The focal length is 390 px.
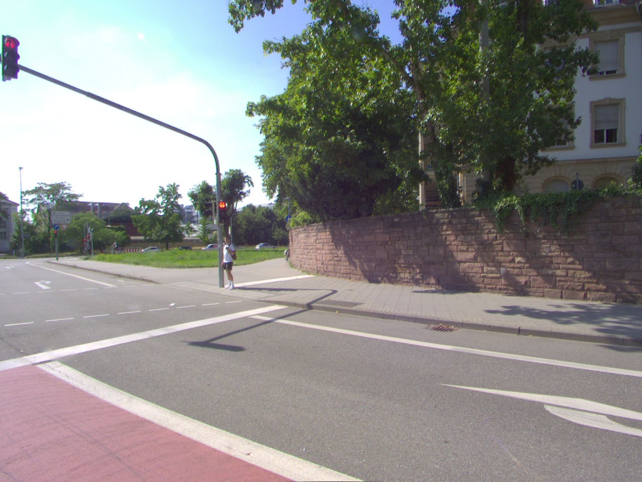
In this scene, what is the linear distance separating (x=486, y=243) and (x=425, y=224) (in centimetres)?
210

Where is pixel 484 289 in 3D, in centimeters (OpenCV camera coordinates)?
(458, 131, 1091)

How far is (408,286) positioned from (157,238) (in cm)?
7651

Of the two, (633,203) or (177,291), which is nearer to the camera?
(633,203)

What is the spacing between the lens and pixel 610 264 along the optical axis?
881 centimetres

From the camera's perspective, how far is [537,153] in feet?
46.2

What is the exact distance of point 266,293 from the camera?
1293cm

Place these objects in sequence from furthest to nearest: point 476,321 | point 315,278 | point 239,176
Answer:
point 239,176
point 315,278
point 476,321

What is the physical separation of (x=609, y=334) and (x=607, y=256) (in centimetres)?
329

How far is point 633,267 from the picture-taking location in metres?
8.55

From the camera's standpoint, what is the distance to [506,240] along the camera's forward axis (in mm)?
10435

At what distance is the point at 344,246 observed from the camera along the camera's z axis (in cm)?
1616

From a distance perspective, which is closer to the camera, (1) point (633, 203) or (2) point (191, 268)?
(1) point (633, 203)

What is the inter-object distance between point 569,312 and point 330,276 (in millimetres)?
10286

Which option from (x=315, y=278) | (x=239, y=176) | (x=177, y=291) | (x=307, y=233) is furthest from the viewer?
(x=239, y=176)

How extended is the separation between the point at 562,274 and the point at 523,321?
287cm

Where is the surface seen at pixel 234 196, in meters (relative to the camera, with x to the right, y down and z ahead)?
(-11.48, -5.69, 53.01)

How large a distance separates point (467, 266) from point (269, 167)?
3297 cm

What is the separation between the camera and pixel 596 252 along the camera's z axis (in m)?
9.03

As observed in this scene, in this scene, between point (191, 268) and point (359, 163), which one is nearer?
point (359, 163)

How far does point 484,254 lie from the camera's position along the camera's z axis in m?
10.9

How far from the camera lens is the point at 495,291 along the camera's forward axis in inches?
422

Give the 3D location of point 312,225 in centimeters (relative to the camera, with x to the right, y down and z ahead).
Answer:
(-47, -86, 2245)
